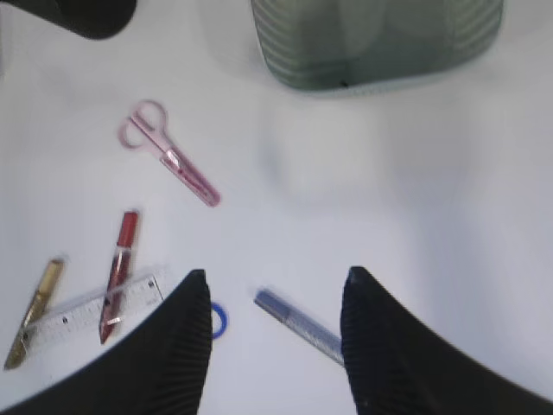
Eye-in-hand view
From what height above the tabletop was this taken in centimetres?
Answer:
36
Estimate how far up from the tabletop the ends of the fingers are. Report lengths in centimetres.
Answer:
25
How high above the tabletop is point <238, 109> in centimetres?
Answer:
0
